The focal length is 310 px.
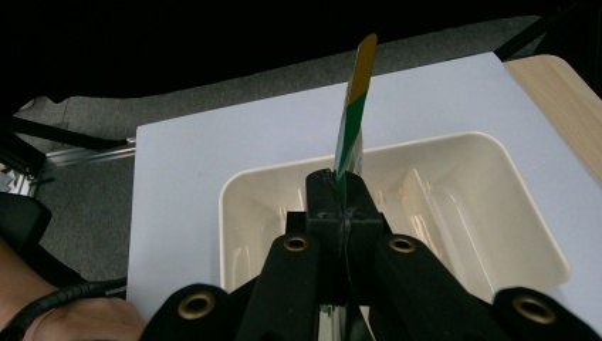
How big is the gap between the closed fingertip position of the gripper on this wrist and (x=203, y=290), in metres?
0.06

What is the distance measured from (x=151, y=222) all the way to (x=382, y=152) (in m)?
0.26

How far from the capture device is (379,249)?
0.07 metres

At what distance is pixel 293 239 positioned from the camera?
75 millimetres

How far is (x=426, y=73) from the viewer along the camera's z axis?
41.8cm

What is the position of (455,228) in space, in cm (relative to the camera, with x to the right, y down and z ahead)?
(15.5, 5.8, 30.9)

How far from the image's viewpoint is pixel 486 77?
0.40 meters

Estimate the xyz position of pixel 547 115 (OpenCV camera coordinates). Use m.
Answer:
(0.316, -0.070, 0.392)

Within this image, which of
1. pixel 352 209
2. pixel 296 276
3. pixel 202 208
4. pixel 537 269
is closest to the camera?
pixel 296 276

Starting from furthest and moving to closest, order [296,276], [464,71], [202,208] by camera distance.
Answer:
[464,71]
[202,208]
[296,276]

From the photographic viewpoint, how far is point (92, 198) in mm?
1153

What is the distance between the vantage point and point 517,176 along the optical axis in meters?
0.23

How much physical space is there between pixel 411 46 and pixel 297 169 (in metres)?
1.19

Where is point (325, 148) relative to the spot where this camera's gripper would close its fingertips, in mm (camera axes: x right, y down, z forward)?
(22, -33, 262)

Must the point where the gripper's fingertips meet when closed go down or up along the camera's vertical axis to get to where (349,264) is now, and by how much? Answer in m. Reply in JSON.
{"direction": "down", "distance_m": 0.018}

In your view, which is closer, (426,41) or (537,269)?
(537,269)

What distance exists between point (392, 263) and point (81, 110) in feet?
5.54

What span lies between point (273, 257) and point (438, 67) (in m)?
0.43

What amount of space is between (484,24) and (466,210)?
130.1cm

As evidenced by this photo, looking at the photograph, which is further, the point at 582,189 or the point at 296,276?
the point at 582,189

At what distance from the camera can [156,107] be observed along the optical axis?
52.35 inches

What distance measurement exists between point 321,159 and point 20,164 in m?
1.42

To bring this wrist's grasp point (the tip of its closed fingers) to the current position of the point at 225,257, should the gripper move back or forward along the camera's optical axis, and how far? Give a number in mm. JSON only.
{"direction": "forward", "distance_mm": 117}

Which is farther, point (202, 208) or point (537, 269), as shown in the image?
point (202, 208)

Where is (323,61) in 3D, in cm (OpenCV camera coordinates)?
(9.5, -45.6, 129.9)

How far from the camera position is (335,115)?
0.40m

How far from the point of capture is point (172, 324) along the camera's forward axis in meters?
0.05
